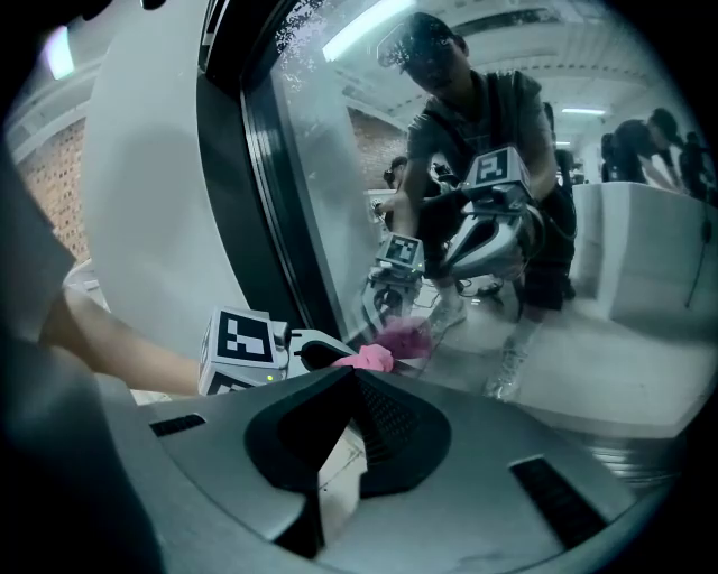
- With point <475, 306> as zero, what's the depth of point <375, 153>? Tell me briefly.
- About 173 centimetres further away.
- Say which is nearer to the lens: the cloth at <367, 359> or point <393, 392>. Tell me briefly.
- Point <393, 392>, it seems.
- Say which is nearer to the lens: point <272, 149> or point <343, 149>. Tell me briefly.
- Point <272, 149> is closer.
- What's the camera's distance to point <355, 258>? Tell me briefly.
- Approximately 50 centimetres.
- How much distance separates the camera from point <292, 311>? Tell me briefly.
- About 36 centimetres from the camera.
